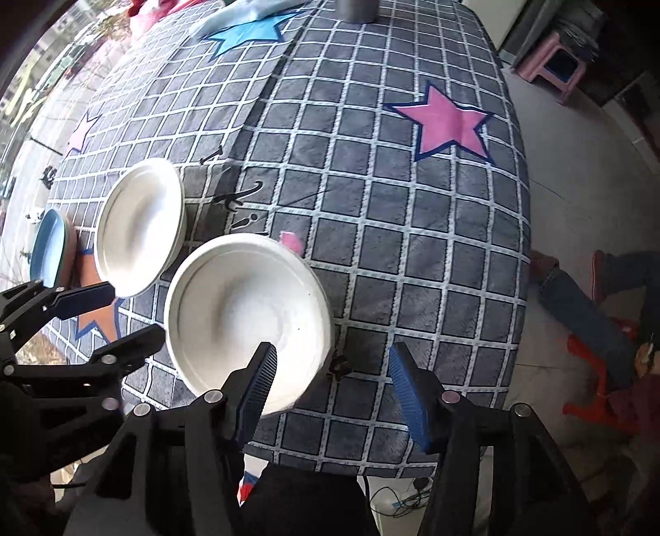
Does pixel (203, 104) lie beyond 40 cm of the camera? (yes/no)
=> No.
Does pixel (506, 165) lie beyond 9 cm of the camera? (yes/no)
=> Yes.
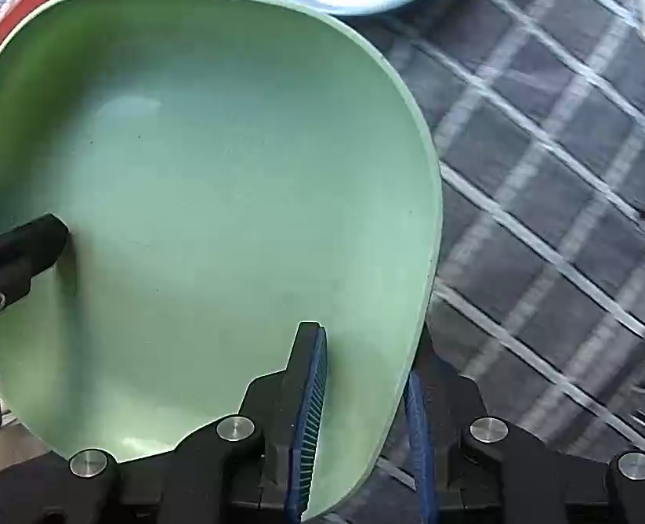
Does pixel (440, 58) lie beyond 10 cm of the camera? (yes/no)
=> Yes.
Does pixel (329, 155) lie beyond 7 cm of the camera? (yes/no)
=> Yes.
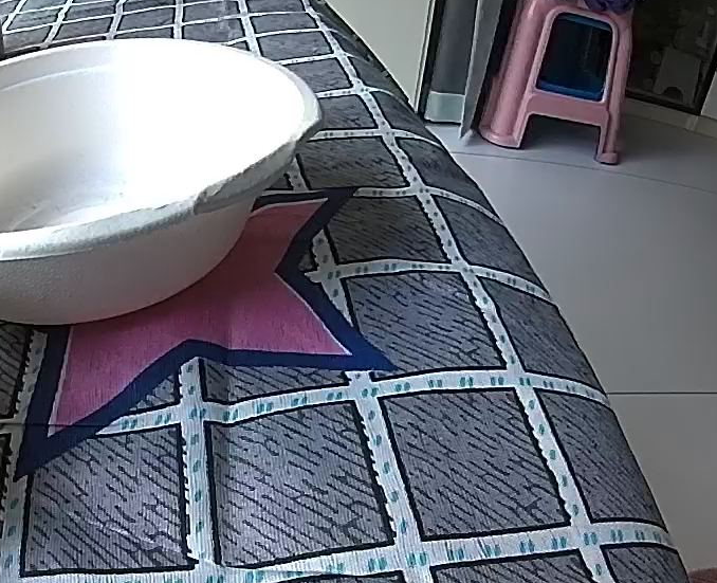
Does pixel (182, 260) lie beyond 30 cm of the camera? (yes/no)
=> No.
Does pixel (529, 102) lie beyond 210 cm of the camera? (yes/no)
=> No.
